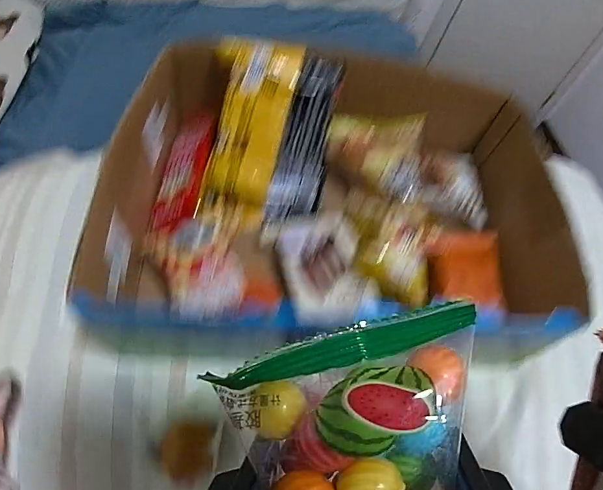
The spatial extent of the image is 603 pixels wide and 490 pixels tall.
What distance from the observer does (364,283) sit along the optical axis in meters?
0.28

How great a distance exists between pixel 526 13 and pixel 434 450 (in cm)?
177.1

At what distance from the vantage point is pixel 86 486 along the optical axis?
20.3 cm

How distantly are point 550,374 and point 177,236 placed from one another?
29.8 cm

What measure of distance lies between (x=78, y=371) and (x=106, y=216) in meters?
0.11

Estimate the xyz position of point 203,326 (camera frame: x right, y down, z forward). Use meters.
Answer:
(-0.051, 0.040, 0.199)

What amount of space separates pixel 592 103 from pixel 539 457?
184.6 cm

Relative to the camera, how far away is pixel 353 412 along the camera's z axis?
71mm

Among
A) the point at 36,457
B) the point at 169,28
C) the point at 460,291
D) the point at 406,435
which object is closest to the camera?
the point at 406,435

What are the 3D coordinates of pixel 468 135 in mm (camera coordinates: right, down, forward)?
(163, -118, 374)

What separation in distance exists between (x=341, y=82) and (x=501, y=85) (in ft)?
5.46

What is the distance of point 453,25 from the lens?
135.5 cm

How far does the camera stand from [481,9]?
4.164 feet

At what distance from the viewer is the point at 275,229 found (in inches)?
11.79

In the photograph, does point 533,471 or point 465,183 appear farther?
point 465,183

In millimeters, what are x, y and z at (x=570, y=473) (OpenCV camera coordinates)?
(195, 159, 206)

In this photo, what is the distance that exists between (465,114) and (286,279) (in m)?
0.24

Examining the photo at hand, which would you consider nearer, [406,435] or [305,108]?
[406,435]

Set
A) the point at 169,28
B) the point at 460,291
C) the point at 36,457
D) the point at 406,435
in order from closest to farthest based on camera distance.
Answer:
1. the point at 406,435
2. the point at 36,457
3. the point at 460,291
4. the point at 169,28

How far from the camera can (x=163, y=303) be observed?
0.888 feet

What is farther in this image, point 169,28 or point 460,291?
point 169,28

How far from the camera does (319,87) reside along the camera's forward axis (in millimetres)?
301

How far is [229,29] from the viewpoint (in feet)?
3.52
